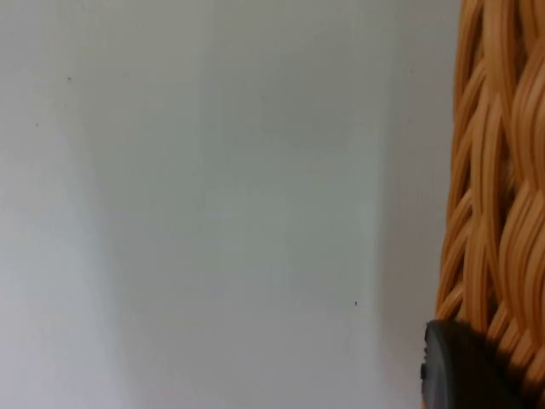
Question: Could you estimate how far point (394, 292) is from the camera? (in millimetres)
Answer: 259 mm

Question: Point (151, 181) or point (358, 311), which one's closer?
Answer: point (151, 181)

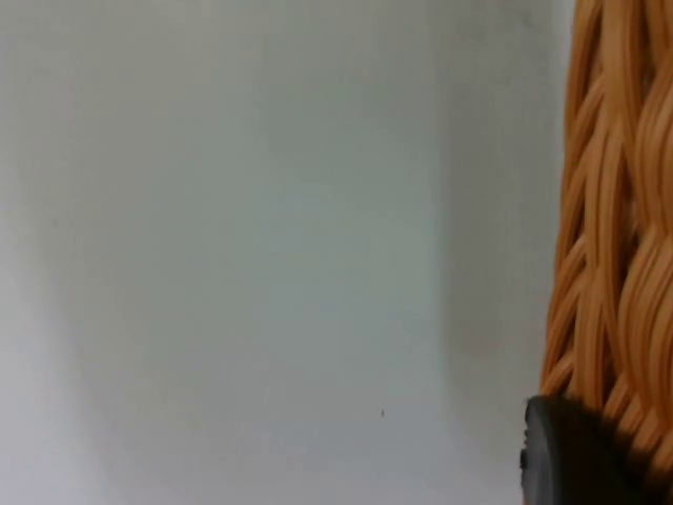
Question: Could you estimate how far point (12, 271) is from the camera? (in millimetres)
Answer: 227 mm

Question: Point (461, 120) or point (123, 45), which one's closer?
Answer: point (123, 45)

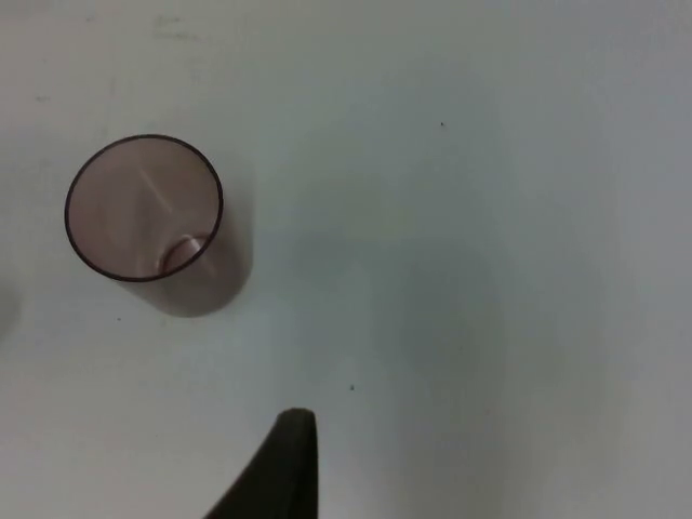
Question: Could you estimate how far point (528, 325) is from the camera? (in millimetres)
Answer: 367 mm

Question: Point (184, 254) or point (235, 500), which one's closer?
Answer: point (235, 500)

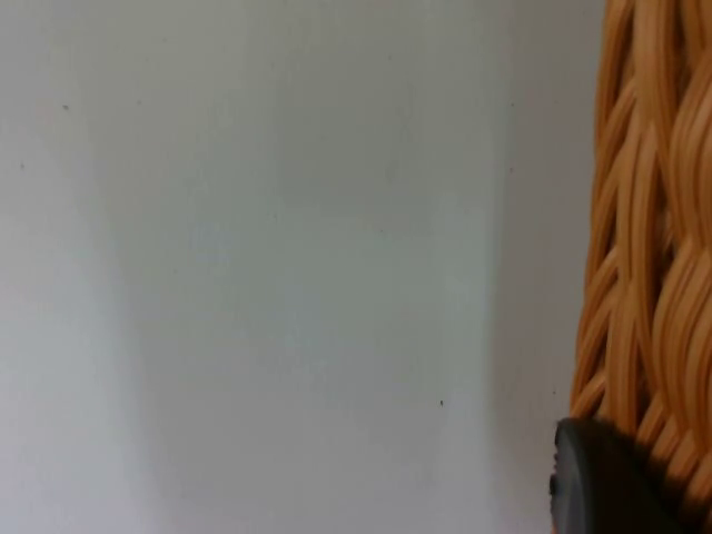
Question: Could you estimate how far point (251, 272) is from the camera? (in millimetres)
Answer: 216 mm

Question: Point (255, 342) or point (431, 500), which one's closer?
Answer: point (255, 342)

